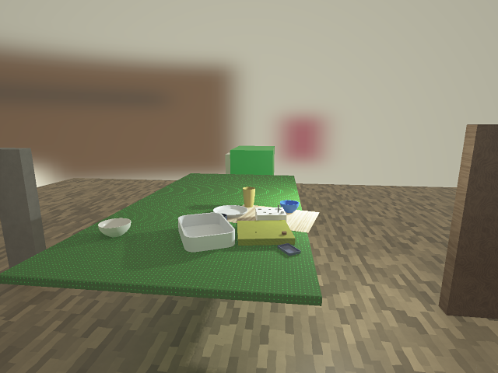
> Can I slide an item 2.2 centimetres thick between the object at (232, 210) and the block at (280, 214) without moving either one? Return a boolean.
True
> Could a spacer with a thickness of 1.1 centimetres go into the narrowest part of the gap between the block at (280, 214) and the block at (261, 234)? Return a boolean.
True
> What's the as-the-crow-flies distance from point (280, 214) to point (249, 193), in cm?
29.5
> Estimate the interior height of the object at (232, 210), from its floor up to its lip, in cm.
1.8
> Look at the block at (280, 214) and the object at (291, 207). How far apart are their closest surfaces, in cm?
3.8
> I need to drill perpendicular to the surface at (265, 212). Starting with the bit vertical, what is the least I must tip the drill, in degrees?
2
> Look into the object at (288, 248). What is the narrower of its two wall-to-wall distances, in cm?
4.7
